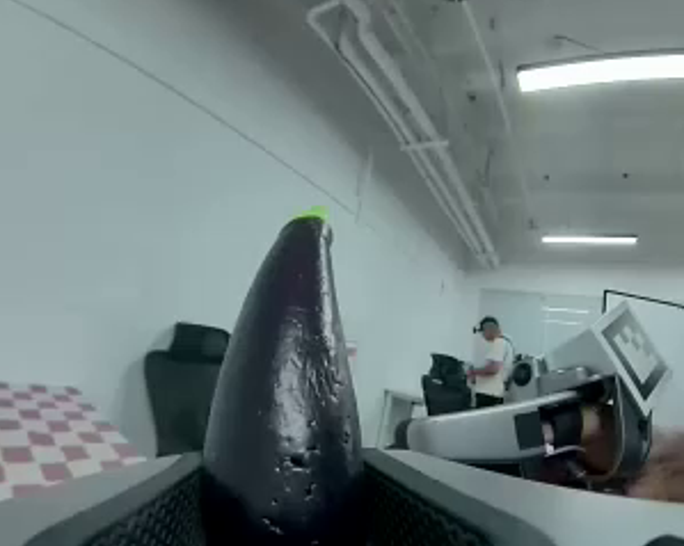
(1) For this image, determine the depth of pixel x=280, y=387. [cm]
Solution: It's roughly 9.8 cm from the lens.
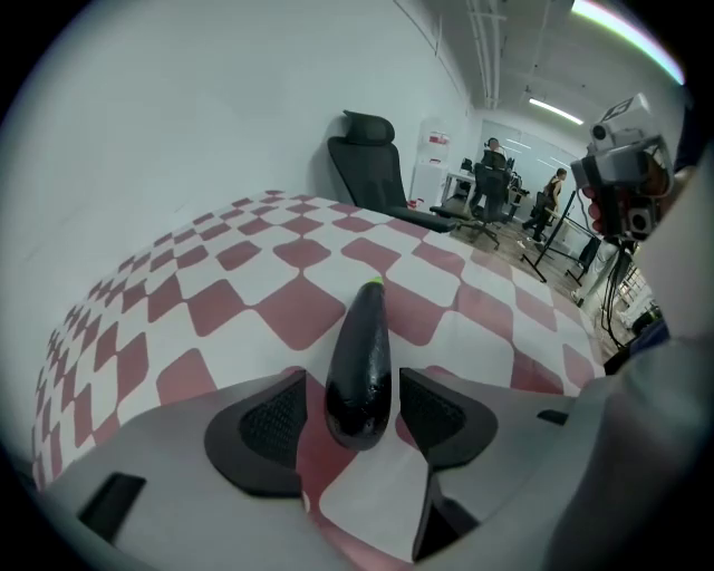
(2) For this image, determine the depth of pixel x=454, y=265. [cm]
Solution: It's roughly 24.0 cm from the lens.
